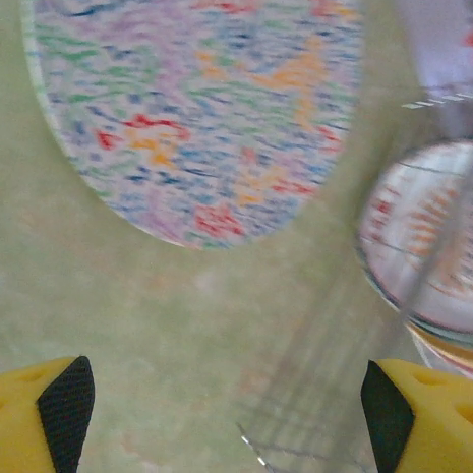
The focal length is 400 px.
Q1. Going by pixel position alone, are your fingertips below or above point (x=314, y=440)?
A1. In the photo, the fingertips are above point (x=314, y=440).

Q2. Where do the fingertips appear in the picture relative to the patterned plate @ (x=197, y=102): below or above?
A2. The fingertips appear below the patterned plate @ (x=197, y=102) in the picture.

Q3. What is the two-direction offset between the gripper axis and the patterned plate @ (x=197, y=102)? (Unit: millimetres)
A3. The alignment correction needed for the patterned plate @ (x=197, y=102) in the tool frame is 20 millimetres left and 22 millimetres up.

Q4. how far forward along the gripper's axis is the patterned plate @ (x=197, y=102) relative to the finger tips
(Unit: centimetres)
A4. The along-axis distance from the fingertips to the patterned plate @ (x=197, y=102) works out to 17.8 centimetres.

